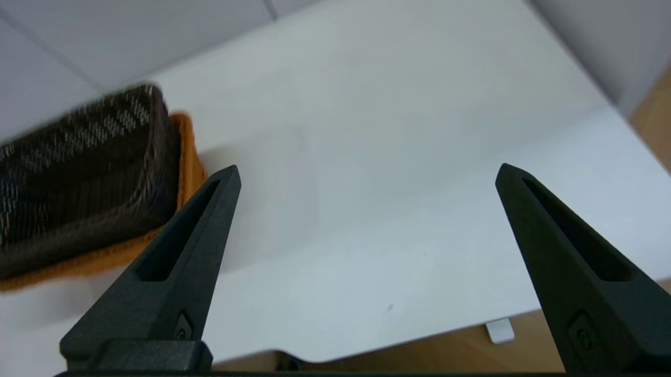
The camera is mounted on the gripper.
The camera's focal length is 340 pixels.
the surface at 250,126 depth (from camera)	55.6 cm.
the surface at 620,339 vs the surface at 548,285 farther	The surface at 548,285.
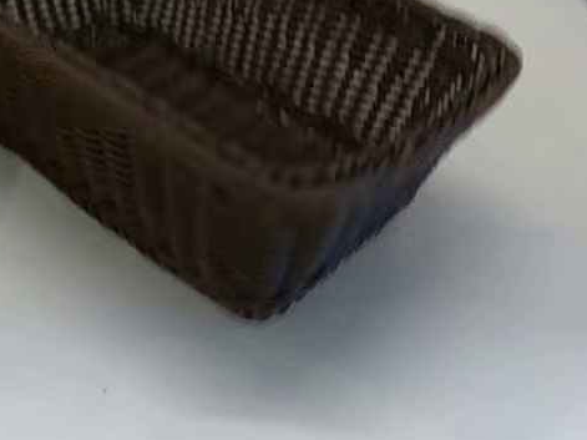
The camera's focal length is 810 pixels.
the surface at 563,120 depth (from camera)	53.6 cm.
the surface at 560,308 vs the surface at 268,291 farther	The surface at 560,308.
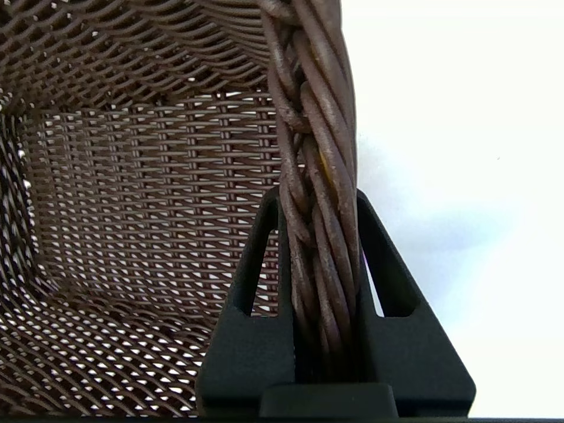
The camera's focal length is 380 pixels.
the surface at 533,284 depth (from camera)	26.5 cm.
